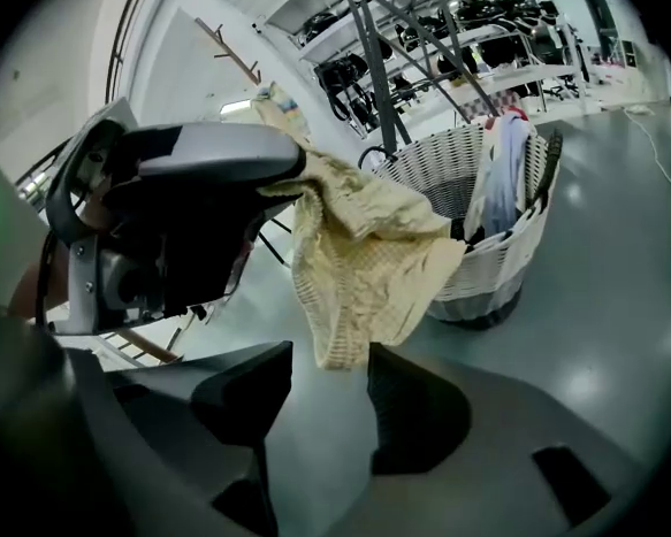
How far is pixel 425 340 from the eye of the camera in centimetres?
46.8

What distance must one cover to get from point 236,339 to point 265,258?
103.0 centimetres

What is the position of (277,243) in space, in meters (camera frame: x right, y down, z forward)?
(-0.673, -0.293, 1.953)

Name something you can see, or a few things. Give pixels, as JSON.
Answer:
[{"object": "garment", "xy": [361, 244]}]

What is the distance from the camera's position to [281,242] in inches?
74.96

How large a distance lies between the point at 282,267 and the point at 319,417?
1.166 meters

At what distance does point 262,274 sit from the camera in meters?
1.658

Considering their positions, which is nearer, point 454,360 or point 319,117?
point 454,360

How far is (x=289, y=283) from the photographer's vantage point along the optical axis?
1215 mm

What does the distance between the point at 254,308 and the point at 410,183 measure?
1.341 meters

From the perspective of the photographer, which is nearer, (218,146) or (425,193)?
(218,146)

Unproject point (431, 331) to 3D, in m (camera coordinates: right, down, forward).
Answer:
(0.288, 0.194, 0.475)

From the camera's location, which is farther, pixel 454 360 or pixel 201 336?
pixel 201 336

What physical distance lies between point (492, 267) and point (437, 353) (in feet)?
1.200

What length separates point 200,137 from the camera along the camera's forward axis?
5.7cm

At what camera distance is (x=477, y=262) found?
0.161m

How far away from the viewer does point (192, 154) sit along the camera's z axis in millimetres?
57

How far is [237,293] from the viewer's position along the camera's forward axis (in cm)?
178.3
